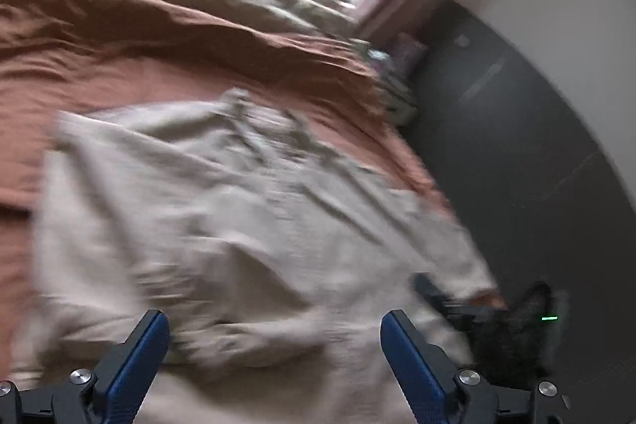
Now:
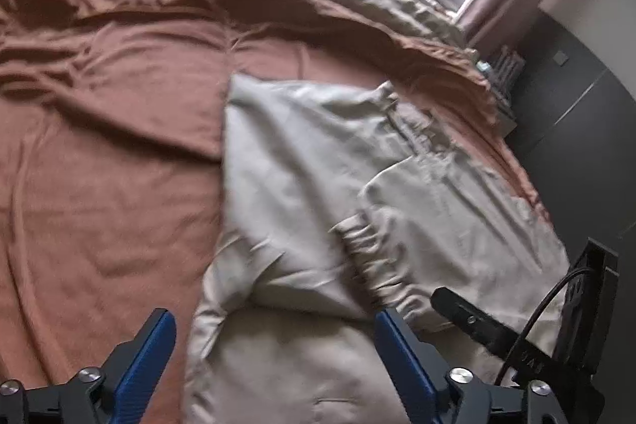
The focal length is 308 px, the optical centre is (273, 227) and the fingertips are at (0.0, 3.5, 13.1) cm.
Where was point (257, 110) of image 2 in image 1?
[75, 150]
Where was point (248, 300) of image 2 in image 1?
[61, 354]
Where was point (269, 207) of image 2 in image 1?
[71, 259]
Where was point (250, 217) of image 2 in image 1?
[49, 274]
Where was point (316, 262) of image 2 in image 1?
[114, 312]
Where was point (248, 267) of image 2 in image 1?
[46, 325]
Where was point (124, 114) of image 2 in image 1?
out of view
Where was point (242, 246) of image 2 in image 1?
[40, 305]
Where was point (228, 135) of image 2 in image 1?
[42, 185]
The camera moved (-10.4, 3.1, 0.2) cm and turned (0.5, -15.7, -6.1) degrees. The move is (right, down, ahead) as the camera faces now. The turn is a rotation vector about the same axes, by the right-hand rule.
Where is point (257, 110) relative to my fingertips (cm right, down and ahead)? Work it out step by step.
Match in image 1: (75, 150)
Lens distortion: too large to triangulate
Estimated depth ~ 33.4 cm
Right of the camera ~ -1.8 cm
Down from the camera ~ -13.4 cm
From the fingertips = (right, down, depth) - fingertips = (-1.8, -13.4, 33.4) - (0.0, 3.5, 13.1) = (-1.8, -16.9, 20.3) cm
Between the fingers? no
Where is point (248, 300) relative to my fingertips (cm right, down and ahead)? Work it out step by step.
Match in image 1: (61, 354)
Lens distortion: too large to triangulate
Estimated depth ~ 21.3 cm
Right of the camera = (x - centre x) * depth / focal length = (248 - 273) * 21.3 / 308 = -1.7 cm
Down from the camera = (y - centre y) * depth / focal length = (300 - 227) * 21.3 / 308 = 5.0 cm
From the fingertips = (right, down, depth) - fingertips = (-1.7, 5.0, 21.3) - (0.0, 3.5, 13.1) = (-1.7, 1.5, 8.2) cm
Between the fingers? no
